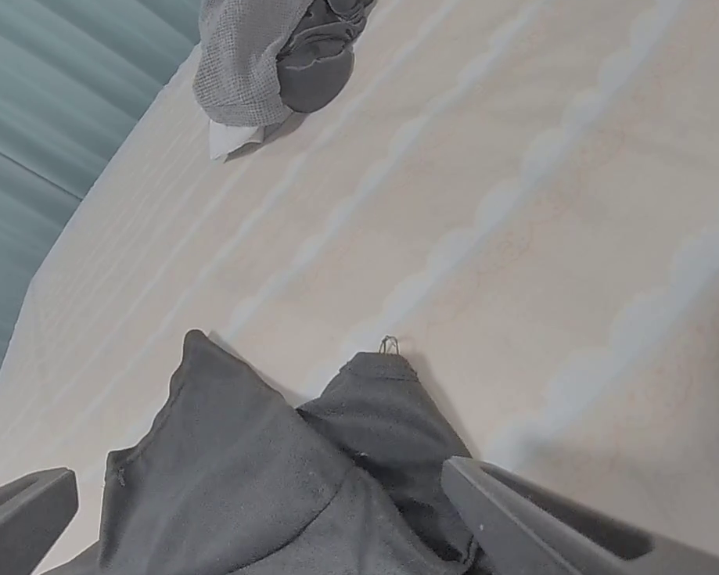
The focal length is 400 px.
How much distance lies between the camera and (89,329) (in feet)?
1.455

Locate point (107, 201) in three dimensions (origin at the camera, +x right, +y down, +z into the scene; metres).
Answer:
(-0.563, -0.197, 0.785)

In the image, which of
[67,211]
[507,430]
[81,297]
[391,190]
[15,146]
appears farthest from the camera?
[67,211]

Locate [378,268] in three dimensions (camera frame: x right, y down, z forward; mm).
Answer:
(9, -9, 202)

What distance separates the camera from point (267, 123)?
30.1 cm

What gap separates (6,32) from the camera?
34.66 inches

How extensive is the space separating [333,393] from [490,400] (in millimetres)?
68

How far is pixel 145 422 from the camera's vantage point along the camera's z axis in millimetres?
265

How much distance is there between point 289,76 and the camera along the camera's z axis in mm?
296

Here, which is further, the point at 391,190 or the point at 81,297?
the point at 81,297

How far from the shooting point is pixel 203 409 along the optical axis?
0.732 feet

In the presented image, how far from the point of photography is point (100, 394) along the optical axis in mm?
335

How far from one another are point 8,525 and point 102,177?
4.342 feet

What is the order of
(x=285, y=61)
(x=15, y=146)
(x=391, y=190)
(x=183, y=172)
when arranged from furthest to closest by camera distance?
1. (x=15, y=146)
2. (x=183, y=172)
3. (x=285, y=61)
4. (x=391, y=190)

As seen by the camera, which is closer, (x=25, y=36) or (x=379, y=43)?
(x=379, y=43)

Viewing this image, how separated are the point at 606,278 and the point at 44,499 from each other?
0.569 ft

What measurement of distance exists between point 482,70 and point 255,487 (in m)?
0.247

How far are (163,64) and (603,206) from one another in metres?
1.535

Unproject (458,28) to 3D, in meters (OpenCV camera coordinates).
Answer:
(0.074, -0.167, 0.244)

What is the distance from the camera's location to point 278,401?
19.1 centimetres

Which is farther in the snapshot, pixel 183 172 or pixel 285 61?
pixel 183 172

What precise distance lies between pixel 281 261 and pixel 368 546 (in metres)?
0.169

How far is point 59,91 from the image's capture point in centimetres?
109.3
